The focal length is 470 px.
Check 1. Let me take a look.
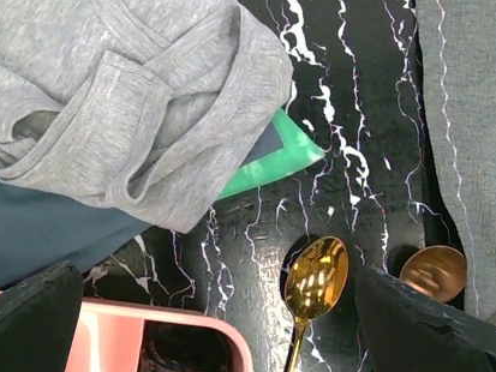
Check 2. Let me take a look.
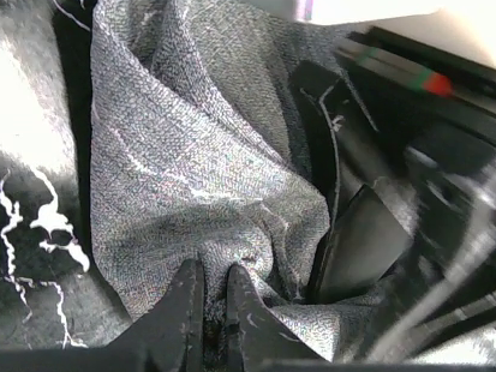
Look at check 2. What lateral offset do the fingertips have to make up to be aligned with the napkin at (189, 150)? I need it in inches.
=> Left by 0.4 in
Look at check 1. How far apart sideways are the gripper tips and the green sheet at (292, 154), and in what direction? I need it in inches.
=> Right by 1.8 in
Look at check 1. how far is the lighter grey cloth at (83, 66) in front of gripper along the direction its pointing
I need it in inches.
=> About 6.9 in
